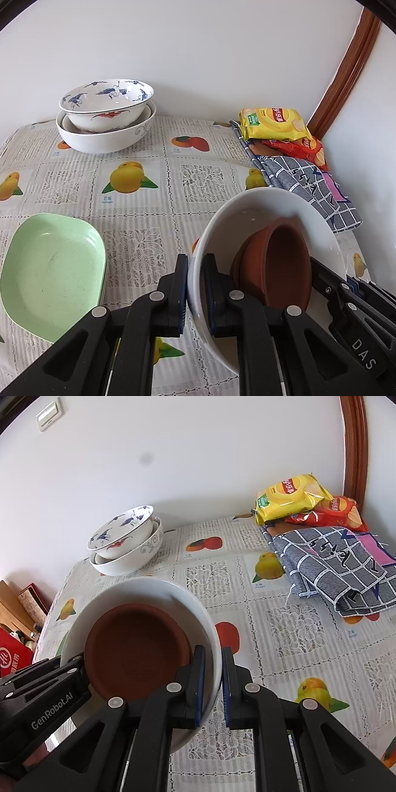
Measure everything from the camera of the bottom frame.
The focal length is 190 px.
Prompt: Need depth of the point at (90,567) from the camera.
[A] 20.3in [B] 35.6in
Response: [A]

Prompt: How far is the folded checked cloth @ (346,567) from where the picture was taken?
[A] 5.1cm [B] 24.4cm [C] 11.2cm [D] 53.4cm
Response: [B]

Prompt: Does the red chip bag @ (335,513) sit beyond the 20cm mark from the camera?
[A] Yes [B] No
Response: [A]

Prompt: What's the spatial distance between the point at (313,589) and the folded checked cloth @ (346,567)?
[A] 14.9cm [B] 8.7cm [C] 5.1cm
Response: [B]

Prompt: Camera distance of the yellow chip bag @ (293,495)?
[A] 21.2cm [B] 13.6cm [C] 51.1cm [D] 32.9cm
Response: [D]

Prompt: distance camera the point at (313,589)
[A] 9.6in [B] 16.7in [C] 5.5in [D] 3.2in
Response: [A]

